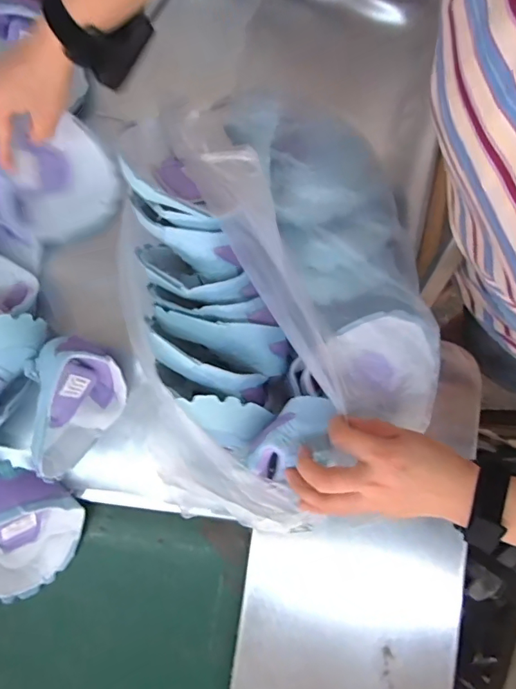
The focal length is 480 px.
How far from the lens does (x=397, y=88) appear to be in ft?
1.87

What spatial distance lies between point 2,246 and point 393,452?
482mm

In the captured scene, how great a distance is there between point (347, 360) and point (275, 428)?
0.09 metres

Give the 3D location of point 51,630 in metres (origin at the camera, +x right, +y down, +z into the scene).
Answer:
(-0.239, 0.332, 0.552)

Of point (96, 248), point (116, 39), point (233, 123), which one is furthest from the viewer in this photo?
point (96, 248)

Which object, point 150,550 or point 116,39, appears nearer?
point 116,39

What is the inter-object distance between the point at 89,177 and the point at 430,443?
1.482ft

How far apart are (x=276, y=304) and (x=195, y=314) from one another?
0.251 ft

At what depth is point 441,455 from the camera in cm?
37.0

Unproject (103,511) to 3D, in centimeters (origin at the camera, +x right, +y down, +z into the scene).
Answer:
(-18.4, 20.1, 56.9)

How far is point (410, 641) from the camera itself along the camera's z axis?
0.52 m

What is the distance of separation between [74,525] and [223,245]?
0.37 meters

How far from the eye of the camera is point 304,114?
1.520 ft

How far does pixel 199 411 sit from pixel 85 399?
0.18 metres

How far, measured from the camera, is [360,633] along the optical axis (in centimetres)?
52.6

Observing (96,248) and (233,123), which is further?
(96,248)

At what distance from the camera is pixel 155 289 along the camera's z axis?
0.49 meters

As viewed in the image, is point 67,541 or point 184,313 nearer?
point 184,313

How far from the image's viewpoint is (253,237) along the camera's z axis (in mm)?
430

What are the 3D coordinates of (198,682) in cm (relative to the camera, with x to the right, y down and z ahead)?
(-6.7, 38.6, 53.8)

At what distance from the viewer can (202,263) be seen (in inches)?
18.27

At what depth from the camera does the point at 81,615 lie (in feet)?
1.83

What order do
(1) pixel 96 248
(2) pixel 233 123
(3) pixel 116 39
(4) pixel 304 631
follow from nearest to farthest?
(3) pixel 116 39 < (2) pixel 233 123 < (4) pixel 304 631 < (1) pixel 96 248
